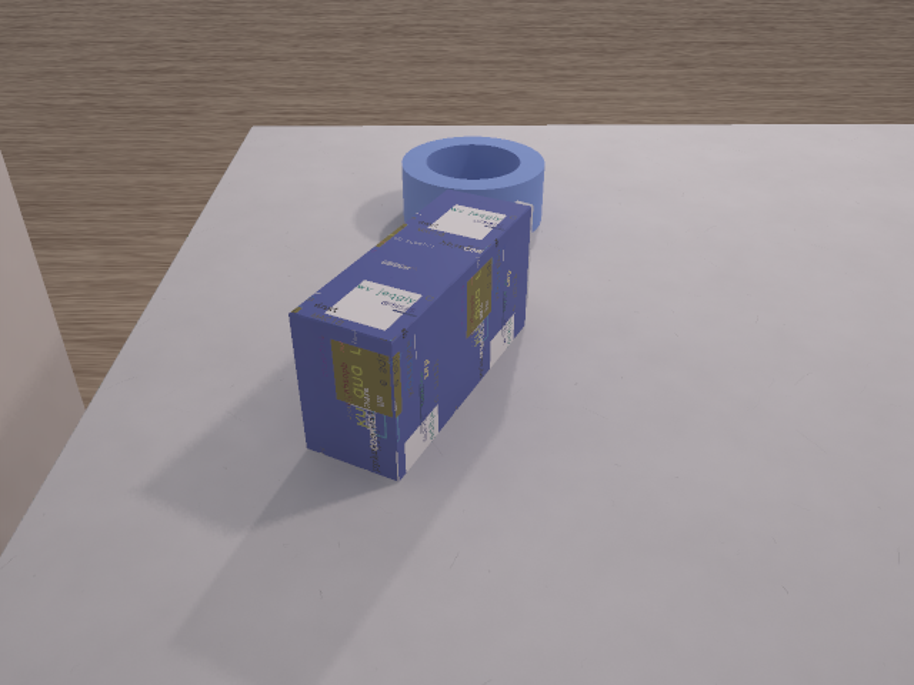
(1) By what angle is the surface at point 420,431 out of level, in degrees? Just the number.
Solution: 90
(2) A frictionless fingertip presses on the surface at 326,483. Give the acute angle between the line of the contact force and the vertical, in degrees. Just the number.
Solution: 0
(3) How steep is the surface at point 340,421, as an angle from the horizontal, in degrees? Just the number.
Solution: 90
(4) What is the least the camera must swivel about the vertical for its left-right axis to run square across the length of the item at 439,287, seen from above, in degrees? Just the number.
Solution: 27
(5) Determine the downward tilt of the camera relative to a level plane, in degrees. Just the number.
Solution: 34
